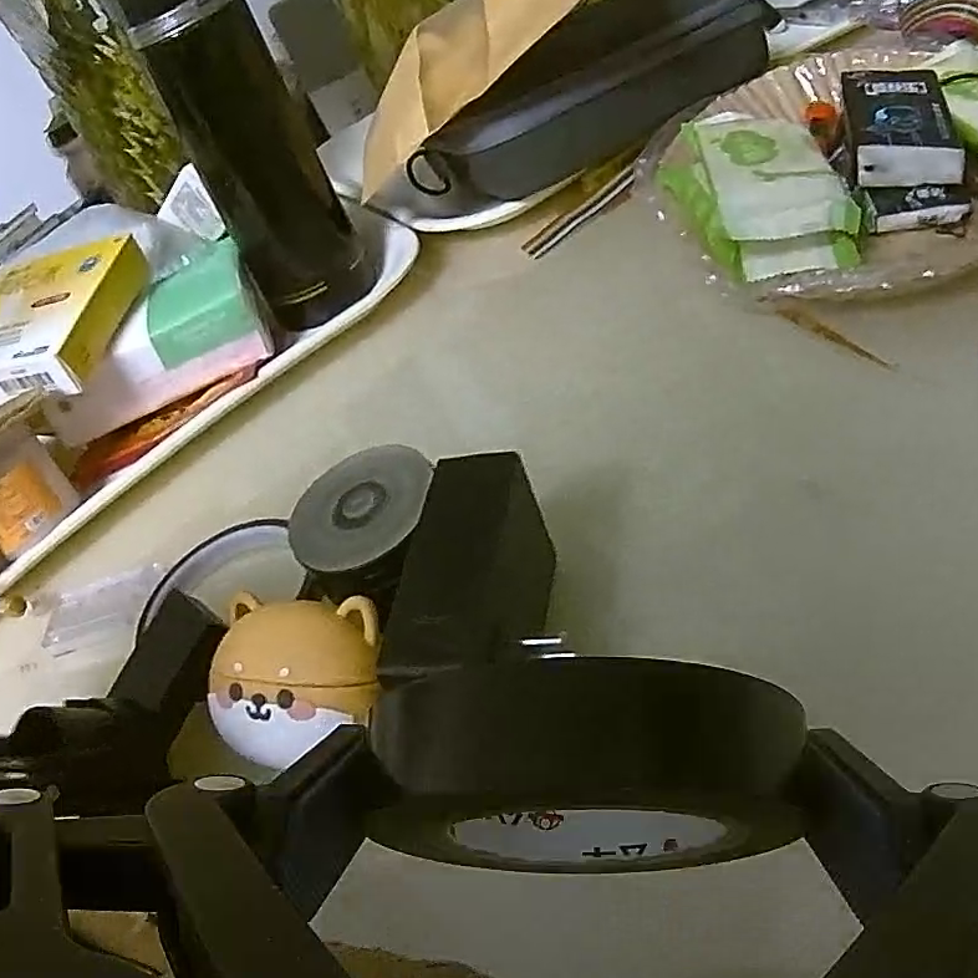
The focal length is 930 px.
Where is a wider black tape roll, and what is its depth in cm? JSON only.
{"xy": [535, 760], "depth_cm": 10.3}
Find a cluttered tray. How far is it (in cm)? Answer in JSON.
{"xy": [397, 244], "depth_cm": 52.0}
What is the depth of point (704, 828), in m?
0.12
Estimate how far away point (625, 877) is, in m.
0.24
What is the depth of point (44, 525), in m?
0.42
